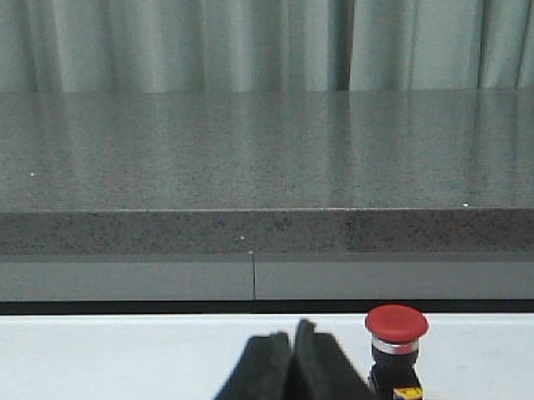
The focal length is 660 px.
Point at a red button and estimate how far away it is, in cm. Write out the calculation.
Location: (393, 322)
Edges: (365, 324), (427, 324)
Size in the image = 427 - 365 = 62 px
Real size: about 3.7 cm
Depth = focal length * real size / size in the image = 660 * 3.7 / 62 = 39.4 cm
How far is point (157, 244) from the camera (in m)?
0.553
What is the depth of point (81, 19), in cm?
108.1
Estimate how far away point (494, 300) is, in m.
0.579
